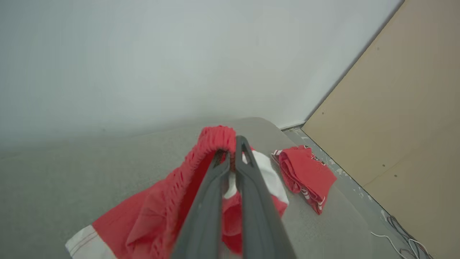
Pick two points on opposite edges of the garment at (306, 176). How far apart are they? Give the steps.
Actual size ≈ 15.9 cm
Edges: (281, 150), (326, 196)
Size in pixels = √((326 - 281)² + (196 - 150)²) = 64 px
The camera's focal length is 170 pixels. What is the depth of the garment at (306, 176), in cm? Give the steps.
Depth = focal length × actual size / size in pixels = 170 × 15.9 / 64 = 42.2 cm
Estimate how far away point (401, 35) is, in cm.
76.9
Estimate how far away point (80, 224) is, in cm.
23.8
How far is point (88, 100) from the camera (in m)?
0.370
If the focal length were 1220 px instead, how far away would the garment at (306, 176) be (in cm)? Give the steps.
Depth = focal length × actual size / size in pixels = 1220 × 15.9 / 64 = 303.1 cm
